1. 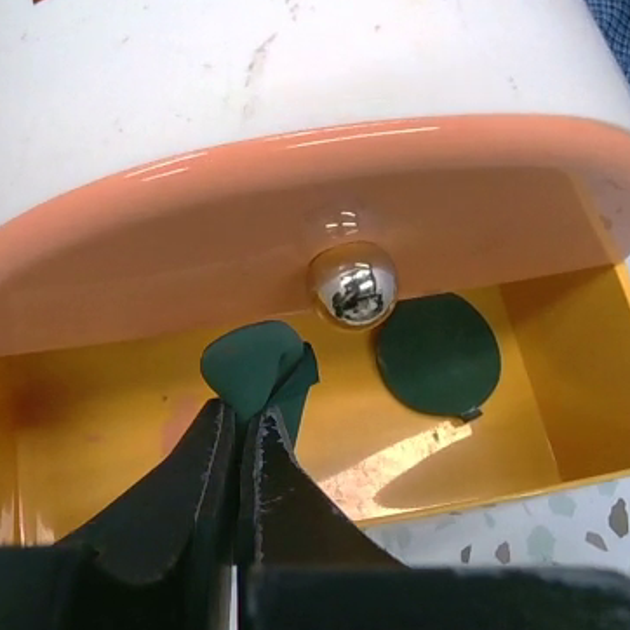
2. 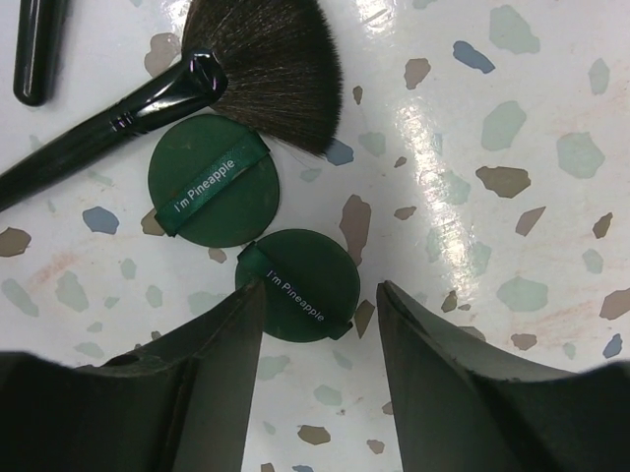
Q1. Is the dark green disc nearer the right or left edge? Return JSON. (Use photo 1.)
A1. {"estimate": "right"}

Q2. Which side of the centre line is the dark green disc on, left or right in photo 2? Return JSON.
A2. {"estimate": "left"}

